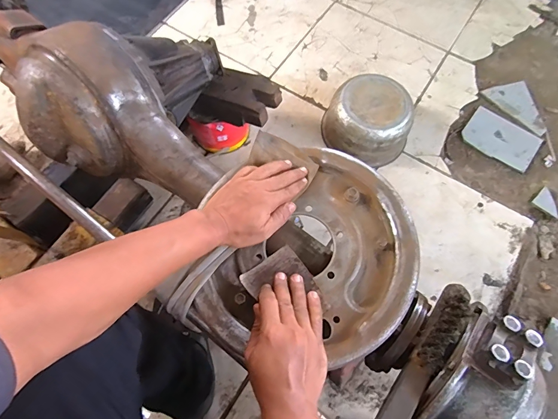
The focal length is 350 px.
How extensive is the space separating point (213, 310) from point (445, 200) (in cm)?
69.3

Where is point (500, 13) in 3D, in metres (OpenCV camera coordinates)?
(0.712, -0.631, 1.119)

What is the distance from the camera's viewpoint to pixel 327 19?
1.112 m

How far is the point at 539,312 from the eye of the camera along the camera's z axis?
0.782 metres

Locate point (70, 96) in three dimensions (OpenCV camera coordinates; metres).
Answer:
(-0.303, -0.164, 0.505)

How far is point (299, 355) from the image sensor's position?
36.8 cm

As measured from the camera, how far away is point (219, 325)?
427mm

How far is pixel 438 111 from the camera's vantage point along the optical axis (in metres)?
0.985

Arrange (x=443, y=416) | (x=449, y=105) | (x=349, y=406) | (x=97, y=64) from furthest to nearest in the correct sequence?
(x=449, y=105) > (x=349, y=406) > (x=97, y=64) > (x=443, y=416)

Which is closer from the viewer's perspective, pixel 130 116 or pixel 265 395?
pixel 265 395

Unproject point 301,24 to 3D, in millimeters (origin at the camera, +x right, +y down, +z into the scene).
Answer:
(71, -589, 1105)

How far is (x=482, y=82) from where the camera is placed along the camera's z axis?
1028 mm

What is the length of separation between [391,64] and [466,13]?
0.331 metres

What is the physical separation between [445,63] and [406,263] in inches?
34.06

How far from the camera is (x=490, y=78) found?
1031 millimetres

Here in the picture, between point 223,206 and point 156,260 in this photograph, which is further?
point 223,206

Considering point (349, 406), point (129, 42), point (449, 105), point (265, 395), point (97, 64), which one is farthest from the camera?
point (449, 105)

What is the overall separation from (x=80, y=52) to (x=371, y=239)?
491 mm

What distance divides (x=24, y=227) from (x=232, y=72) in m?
0.532

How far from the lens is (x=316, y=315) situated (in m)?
0.410

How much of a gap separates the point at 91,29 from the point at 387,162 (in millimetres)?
712

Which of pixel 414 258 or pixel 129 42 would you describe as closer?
pixel 414 258

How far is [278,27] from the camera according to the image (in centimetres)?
109.8
